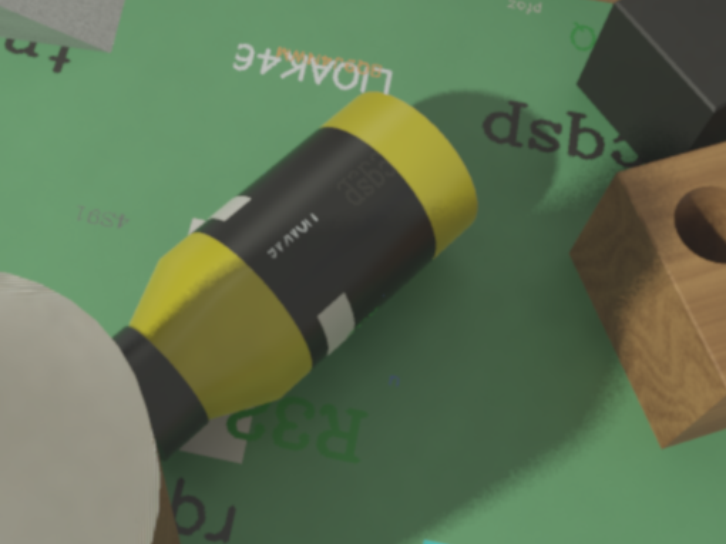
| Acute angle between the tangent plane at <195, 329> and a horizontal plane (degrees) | 25° |
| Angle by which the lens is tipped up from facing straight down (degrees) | 25° |
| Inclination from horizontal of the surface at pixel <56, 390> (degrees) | 64° |
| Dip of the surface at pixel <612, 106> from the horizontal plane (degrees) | 90° |
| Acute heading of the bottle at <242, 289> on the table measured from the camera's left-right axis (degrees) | 46° |
